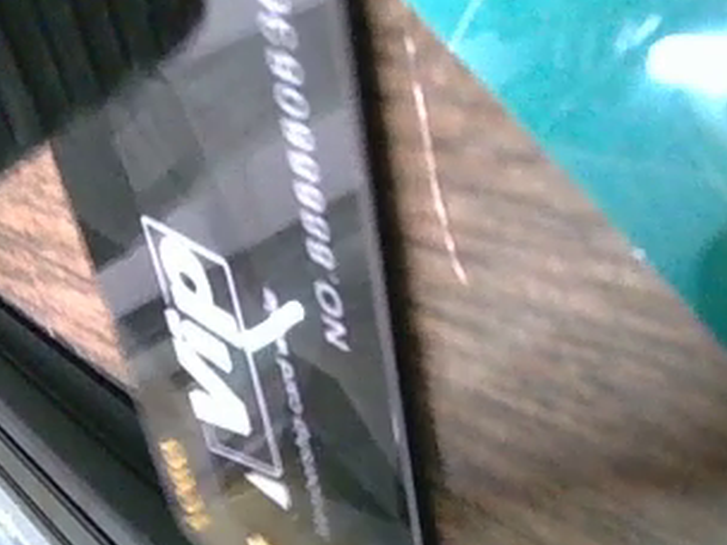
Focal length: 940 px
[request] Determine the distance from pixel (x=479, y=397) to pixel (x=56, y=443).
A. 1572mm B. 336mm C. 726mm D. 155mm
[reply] D
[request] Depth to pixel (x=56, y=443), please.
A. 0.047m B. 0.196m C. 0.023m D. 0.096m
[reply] B
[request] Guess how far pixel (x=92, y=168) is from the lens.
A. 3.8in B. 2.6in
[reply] A
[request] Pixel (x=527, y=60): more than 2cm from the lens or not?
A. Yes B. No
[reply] A
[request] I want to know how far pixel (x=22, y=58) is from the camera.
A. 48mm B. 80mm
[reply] A
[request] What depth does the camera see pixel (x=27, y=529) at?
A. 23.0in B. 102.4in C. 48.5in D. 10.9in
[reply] D
